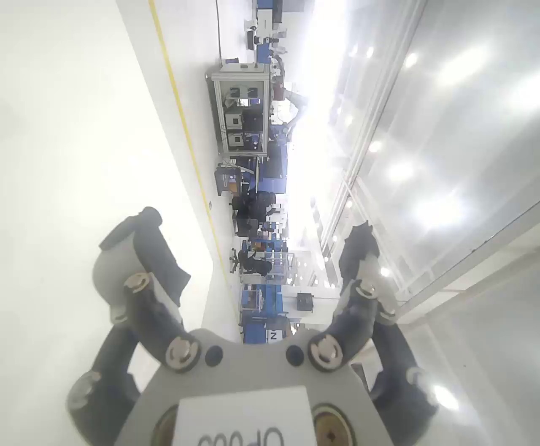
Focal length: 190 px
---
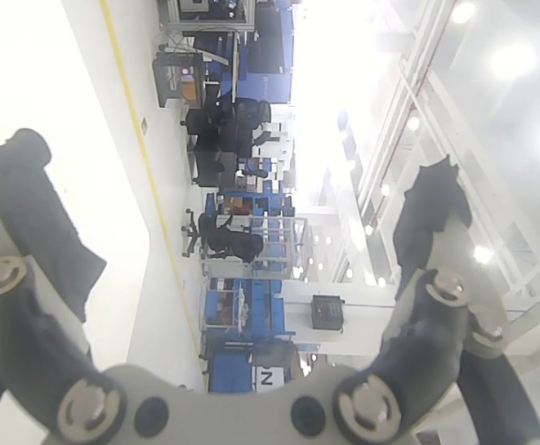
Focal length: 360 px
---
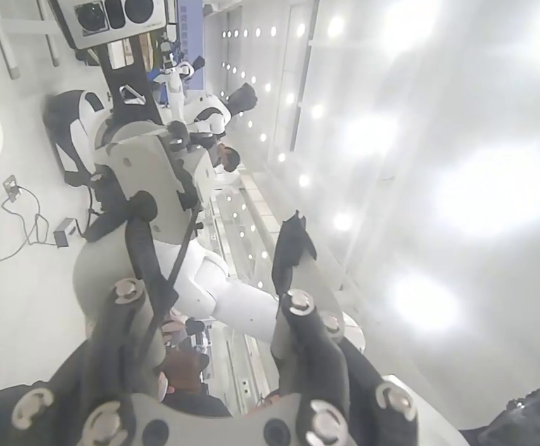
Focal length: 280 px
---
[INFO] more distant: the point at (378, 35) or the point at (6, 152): the point at (378, 35)
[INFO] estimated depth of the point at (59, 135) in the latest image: 1.8 metres
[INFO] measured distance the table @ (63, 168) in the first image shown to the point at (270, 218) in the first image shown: 5.5 metres
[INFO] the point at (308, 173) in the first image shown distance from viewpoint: 6.8 metres
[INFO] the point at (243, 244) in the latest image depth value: 6.9 metres
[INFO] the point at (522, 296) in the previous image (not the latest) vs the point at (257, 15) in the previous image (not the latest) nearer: the point at (257, 15) in the previous image (not the latest)
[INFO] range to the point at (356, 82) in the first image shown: 5.6 metres
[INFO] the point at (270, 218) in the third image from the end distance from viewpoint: 5.7 metres
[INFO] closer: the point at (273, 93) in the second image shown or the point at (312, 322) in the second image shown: the point at (273, 93) in the second image shown
